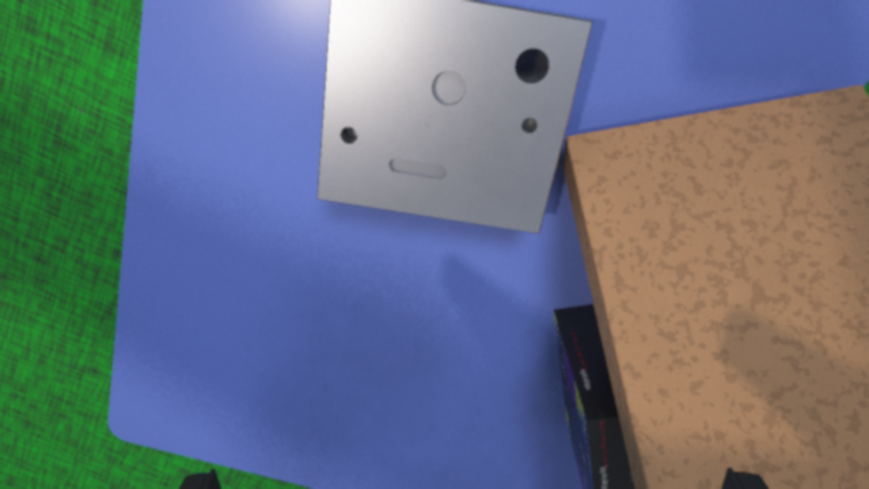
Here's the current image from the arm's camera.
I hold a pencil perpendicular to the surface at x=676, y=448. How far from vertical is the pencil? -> Roughly 48°.
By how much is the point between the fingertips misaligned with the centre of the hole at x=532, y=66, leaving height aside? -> Roughly 0.07 m.
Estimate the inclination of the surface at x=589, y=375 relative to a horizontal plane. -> Roughly 90°.
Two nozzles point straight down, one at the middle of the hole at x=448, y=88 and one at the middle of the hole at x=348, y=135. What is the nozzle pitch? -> Roughly 0.04 m.
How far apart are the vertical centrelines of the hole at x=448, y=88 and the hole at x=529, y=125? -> Roughly 0.03 m.
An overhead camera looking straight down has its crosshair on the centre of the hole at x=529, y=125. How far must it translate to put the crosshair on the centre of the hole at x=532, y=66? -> Roughly 0.02 m.
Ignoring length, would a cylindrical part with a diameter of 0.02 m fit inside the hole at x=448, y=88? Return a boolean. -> False
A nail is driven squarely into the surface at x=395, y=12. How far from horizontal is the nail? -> Roughly 90°.
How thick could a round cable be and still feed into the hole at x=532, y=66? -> Roughly 0.01 m.
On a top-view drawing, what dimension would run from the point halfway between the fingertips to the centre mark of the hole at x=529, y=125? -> Roughly 0.05 m.
